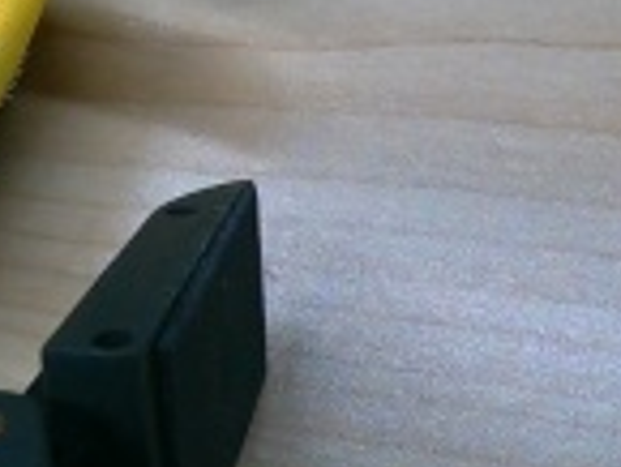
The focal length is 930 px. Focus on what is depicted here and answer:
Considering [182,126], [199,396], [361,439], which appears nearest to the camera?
[199,396]

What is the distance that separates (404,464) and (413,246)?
0.090ft

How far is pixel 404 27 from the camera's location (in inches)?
5.21

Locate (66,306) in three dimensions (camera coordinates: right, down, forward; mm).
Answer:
(-29, 9, 120)

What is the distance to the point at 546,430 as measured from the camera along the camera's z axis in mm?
106

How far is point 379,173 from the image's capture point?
0.403 feet

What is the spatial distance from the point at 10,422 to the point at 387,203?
0.064 meters

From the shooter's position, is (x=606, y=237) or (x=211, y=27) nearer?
(x=606, y=237)

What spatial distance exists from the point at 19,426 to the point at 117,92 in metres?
0.074

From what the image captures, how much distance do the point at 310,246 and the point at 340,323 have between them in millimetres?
11

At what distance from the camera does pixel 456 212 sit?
119 millimetres

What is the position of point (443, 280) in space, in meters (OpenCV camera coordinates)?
(0.017, 0.006, 0.115)

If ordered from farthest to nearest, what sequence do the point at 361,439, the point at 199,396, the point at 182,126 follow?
the point at 182,126 > the point at 361,439 > the point at 199,396

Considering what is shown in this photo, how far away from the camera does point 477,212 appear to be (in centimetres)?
11.9

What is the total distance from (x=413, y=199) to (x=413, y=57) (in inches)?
0.88

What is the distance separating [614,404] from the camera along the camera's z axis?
0.347 ft

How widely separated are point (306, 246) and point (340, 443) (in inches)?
1.01

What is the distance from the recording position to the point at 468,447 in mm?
106

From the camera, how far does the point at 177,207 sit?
93 mm

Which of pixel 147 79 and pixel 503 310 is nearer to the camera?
pixel 503 310

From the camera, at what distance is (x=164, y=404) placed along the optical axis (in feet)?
0.230

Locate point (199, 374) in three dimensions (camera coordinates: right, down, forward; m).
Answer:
(-0.009, 0.011, 0.076)
